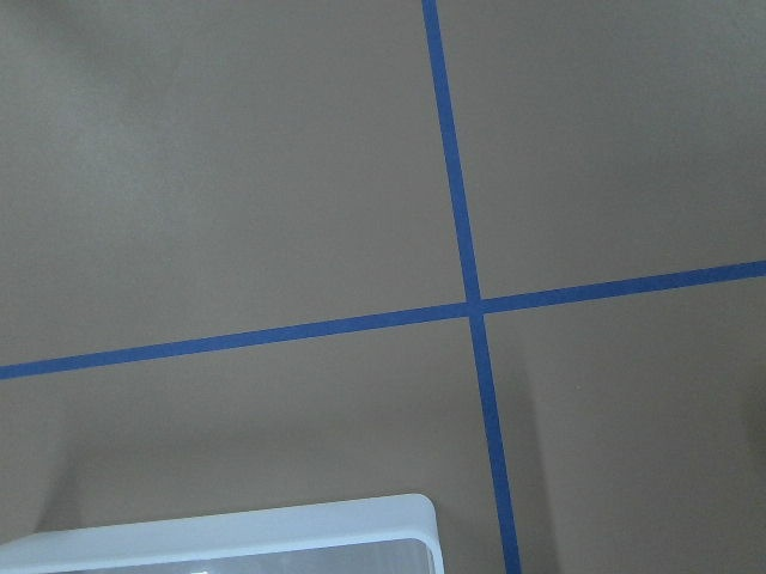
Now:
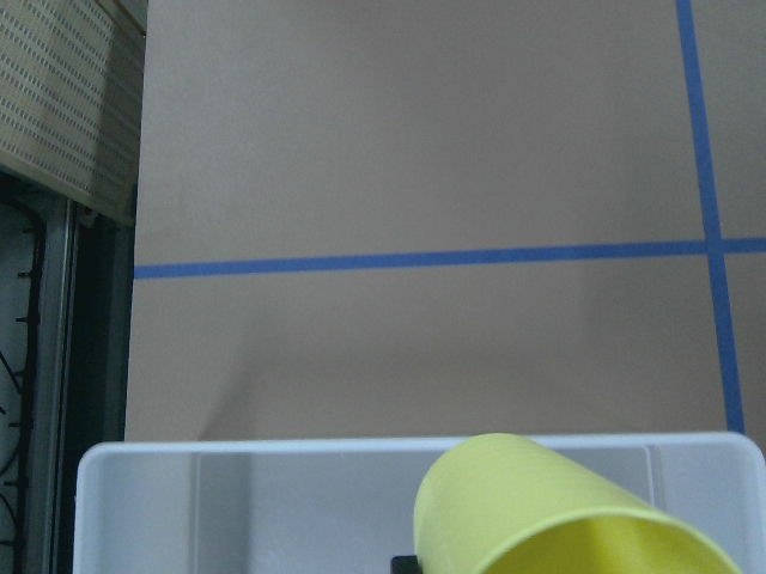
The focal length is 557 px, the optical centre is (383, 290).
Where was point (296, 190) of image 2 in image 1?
[97, 287]
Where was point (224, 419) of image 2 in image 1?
[56, 506]
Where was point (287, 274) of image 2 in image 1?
[97, 368]
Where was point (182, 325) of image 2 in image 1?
[10, 424]
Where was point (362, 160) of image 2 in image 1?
[153, 252]
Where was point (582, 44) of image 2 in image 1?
[345, 118]
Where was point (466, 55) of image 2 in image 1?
[240, 139]
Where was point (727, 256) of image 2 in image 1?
[486, 316]
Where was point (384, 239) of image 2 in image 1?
[180, 327]
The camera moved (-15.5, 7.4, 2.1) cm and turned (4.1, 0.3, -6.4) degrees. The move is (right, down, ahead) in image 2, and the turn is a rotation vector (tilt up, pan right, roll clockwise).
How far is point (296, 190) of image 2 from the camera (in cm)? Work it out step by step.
Match in image 1: (97, 287)
Lens distortion: small
Without the rotation = (97, 287) rotated by (-4.1, -0.3, 6.4) degrees = (93, 295)
Shift in x = 93 − 296 = -203 px
Pixels from centre = 93 − 383 = -290 px
Depth = (focal length × move right − pixels from centre × move ahead) ÷ shift = (557 × (-15.5) − (-290) × 2.1) ÷ (-203) = (-8633.5 − (-609)) ÷ (-203) = -8024.5 ÷ (-203) = 39.5 cm
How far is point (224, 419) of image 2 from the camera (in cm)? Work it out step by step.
Match in image 1: (56, 506)
Lens distortion: small
Without the rotation = (56, 506) rotated by (-4.1, -0.3, 6.4) degrees = (18, 514)
Shift in x = 18 − 224 = -206 px
Pixels from centre = 18 − 383 = -365 px
Depth = (focal length × move right − pixels from centre × move ahead) ÷ shift = (557 × (-15.5) − (-365) × 2.1) ÷ (-206) = (-8633.5 − (-766.5)) ÷ (-206) = -7867 ÷ (-206) = 38.2 cm
